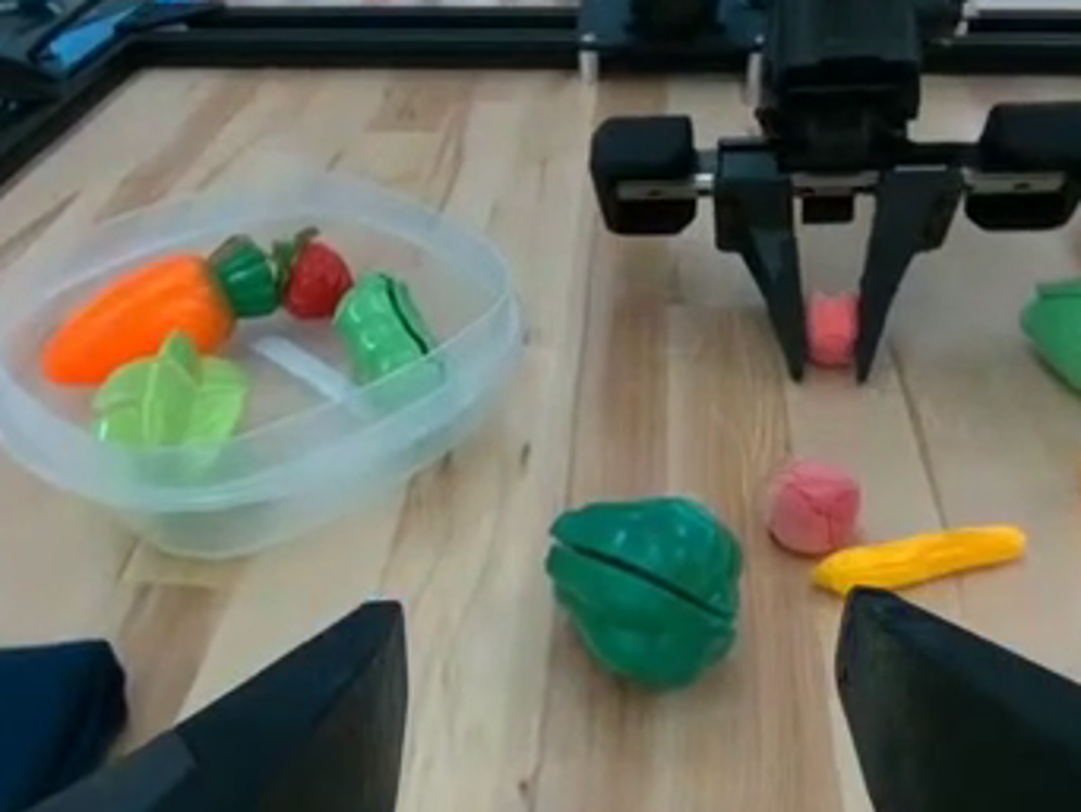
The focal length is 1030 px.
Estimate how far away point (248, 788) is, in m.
0.07
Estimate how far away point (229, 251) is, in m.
0.40
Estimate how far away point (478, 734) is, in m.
0.27
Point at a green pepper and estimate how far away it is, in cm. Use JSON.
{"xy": [643, 557], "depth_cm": 26.2}
